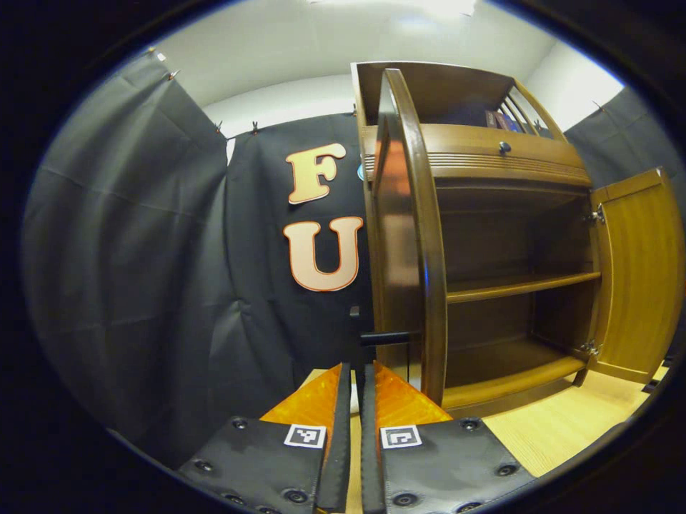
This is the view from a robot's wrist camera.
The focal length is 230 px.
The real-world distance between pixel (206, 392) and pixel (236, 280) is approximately 55 centimeters.
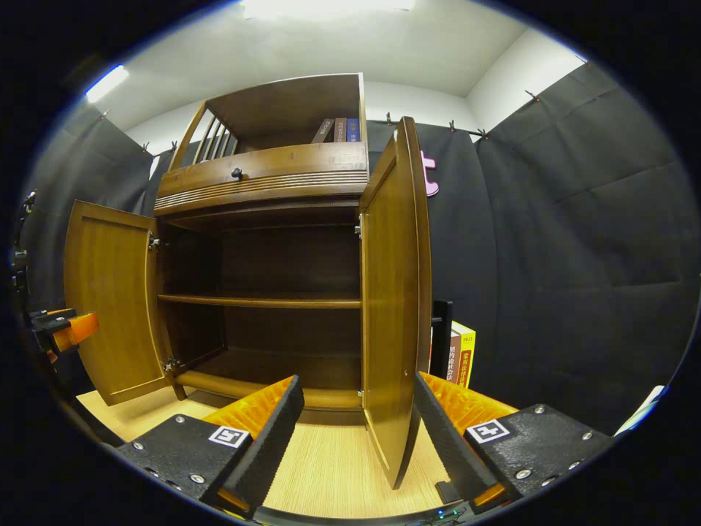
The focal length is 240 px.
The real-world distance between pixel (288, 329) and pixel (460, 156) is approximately 128 centimeters.
